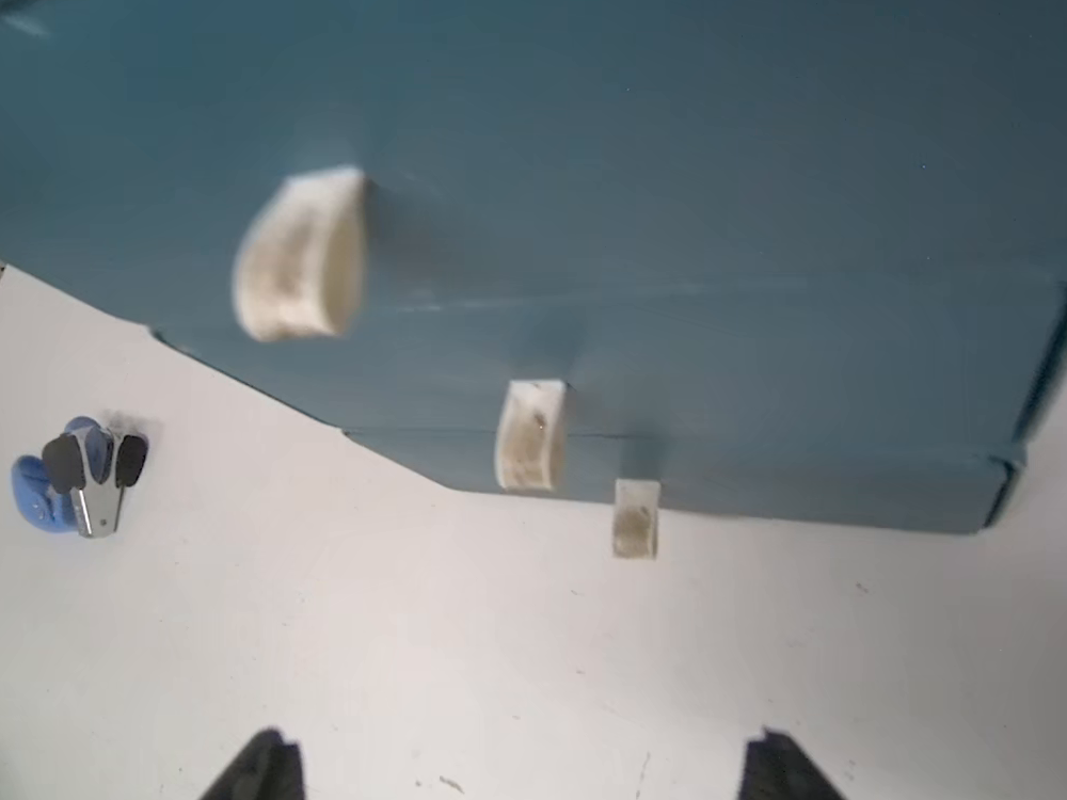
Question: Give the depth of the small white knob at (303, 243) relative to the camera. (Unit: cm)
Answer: Maybe 9.1 cm.

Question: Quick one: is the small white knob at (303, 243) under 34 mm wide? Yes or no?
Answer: Yes

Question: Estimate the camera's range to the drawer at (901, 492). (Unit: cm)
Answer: I'd say 18.2 cm.

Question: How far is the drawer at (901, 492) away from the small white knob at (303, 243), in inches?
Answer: I'd say 6.4 in.

